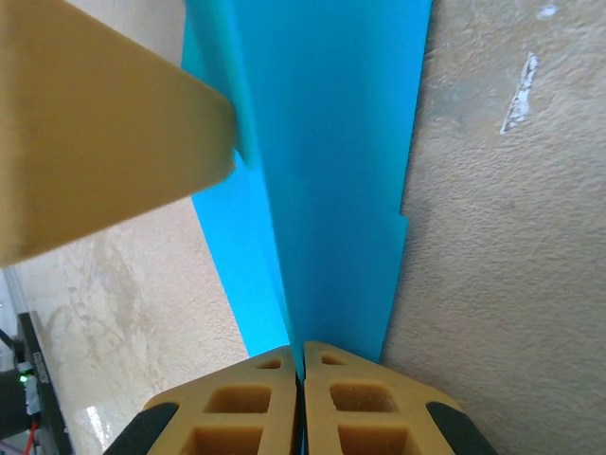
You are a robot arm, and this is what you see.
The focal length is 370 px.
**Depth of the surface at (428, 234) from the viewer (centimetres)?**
7.3

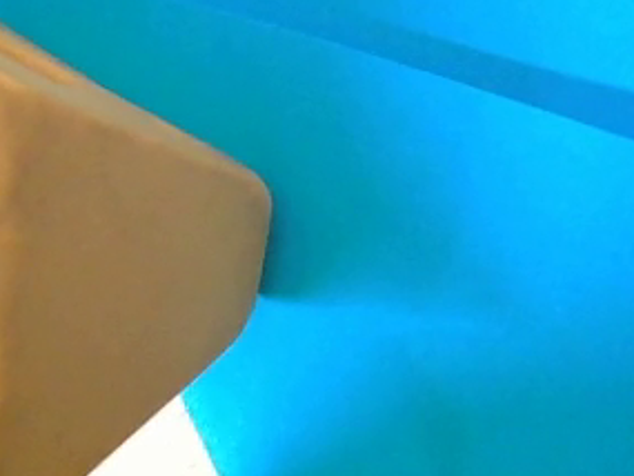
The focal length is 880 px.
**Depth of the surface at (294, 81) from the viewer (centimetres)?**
8.5

